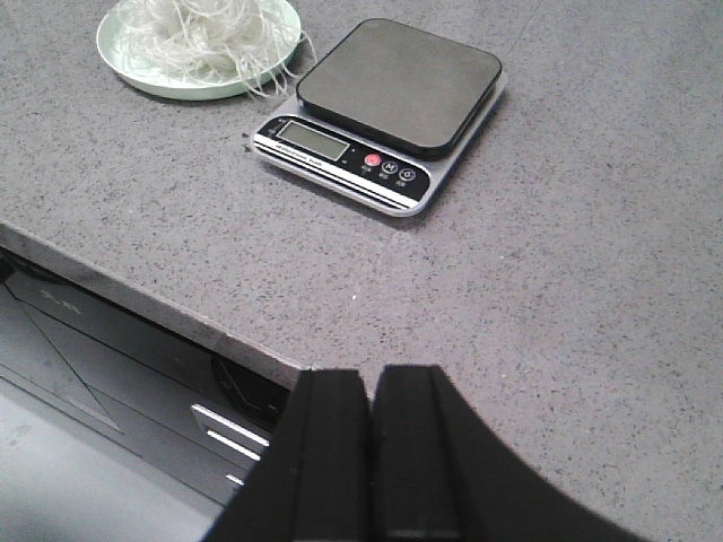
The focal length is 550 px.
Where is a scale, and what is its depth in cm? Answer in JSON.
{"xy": [382, 117], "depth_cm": 42.7}
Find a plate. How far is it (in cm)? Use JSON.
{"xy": [141, 73], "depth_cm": 48.6}
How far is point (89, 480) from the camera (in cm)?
108.4
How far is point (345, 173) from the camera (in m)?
0.408
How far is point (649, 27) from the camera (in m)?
0.593
